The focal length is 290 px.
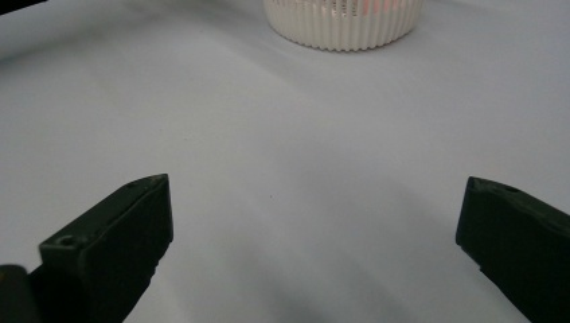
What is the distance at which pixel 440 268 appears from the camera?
0.128m

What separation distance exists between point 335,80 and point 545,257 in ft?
0.600

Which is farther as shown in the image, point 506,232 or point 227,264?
point 227,264

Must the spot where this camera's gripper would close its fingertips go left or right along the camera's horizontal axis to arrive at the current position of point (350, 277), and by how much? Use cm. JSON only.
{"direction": "right", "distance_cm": 2.1}

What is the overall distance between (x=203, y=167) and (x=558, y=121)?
0.707 feet

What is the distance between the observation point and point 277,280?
5.26 inches

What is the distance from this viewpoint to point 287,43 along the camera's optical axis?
268mm

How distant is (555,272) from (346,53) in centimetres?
21.7

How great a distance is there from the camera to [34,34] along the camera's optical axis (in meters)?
0.351

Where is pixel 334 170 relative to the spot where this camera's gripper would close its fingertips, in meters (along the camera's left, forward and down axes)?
(-0.020, 0.058, -0.001)

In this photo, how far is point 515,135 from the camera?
0.558 feet

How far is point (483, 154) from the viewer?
0.540 ft

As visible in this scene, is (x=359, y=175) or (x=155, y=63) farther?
(x=155, y=63)

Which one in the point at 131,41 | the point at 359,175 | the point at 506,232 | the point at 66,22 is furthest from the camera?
the point at 66,22

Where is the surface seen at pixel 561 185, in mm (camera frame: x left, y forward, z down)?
(-140, 146, 12)

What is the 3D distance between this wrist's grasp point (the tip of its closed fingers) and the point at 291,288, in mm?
54

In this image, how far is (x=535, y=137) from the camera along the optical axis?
167 millimetres

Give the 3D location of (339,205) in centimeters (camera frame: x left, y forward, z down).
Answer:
(-2.9, 15.5, 2.3)

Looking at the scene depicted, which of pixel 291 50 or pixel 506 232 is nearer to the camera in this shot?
pixel 506 232

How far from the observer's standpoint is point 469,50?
0.230 metres

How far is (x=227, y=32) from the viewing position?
296 millimetres

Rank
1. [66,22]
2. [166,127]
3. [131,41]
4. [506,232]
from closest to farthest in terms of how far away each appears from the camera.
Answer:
1. [506,232]
2. [166,127]
3. [131,41]
4. [66,22]

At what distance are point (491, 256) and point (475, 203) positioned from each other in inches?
0.55

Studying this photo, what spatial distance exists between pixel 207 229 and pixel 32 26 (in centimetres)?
40.7

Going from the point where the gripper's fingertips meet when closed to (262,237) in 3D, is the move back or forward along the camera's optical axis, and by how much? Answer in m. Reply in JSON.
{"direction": "forward", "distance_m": 0.036}

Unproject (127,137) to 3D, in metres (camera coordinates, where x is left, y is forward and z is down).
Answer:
(0.114, 0.210, -0.017)

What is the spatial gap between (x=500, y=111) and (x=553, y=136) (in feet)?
0.099
